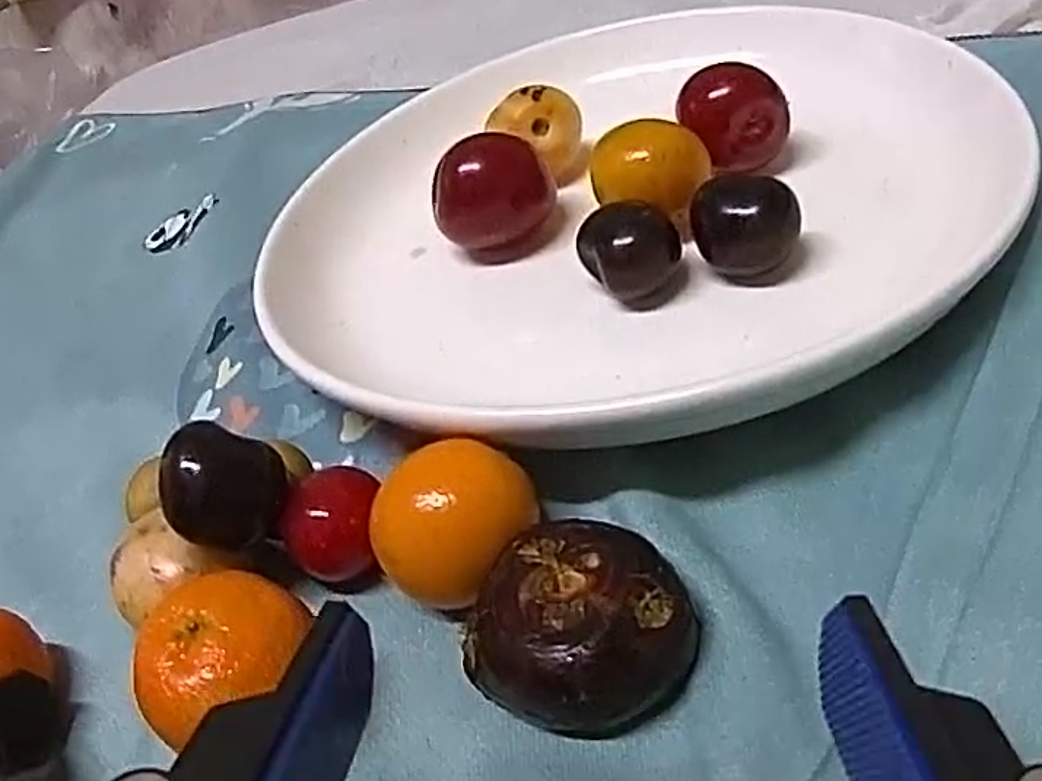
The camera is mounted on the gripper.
Camera's view: is rightward or leftward the way to push the dark round fruit @ (x=632, y=248) so it ends up touching the red fruit @ (x=324, y=526)? Answer in JSON.
Answer:
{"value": "leftward"}
Before grasping, the arm should get the white plate @ (x=908, y=162) into the image centre. Should the camera yaw left or right? Answer in JSON.
Answer:
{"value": "right"}
Using column numbers that increase to the right, is the column of the red fruit @ (x=324, y=526) the smaller number compared with the dark round fruit @ (x=632, y=248)? Answer in JSON.
Answer:
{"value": "yes"}
With the camera turning leftward, would whatever is at the centre of the current view leave the shot later or earlier than the white plate @ (x=908, y=162)? Answer in JSON.
Answer:
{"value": "later"}
